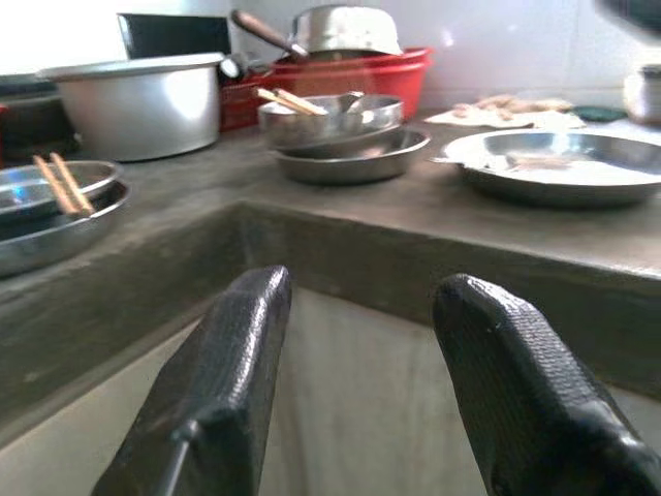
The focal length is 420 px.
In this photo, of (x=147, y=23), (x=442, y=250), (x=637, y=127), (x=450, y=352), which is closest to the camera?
(x=450, y=352)

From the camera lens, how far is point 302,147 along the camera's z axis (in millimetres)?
403

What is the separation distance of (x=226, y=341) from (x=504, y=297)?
0.051 m

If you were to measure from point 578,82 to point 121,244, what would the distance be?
2.382 ft

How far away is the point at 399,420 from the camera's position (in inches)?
16.95

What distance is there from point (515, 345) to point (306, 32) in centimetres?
68.5

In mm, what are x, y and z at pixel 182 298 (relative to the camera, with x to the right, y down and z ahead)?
(-132, 44, 367)

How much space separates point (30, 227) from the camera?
27.5 cm

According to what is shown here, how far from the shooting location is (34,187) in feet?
1.192

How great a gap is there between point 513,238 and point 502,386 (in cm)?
23.1

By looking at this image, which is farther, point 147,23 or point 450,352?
point 147,23

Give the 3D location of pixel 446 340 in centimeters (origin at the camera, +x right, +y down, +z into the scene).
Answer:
(2.5, 2.0, 9.2)

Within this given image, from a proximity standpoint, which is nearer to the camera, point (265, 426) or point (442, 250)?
point (265, 426)

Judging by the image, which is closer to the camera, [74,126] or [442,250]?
[442,250]

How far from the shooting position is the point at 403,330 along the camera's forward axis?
37.0 cm

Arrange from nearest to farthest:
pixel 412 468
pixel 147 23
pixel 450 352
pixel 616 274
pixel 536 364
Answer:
pixel 536 364 → pixel 450 352 → pixel 616 274 → pixel 412 468 → pixel 147 23

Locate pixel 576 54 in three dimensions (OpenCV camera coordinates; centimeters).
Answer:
(39.2, -31.2, 67.5)

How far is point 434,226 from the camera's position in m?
0.305

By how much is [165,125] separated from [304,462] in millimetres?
498

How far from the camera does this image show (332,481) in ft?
1.871

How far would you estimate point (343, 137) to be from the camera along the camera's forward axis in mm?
398

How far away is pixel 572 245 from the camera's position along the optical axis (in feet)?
0.855
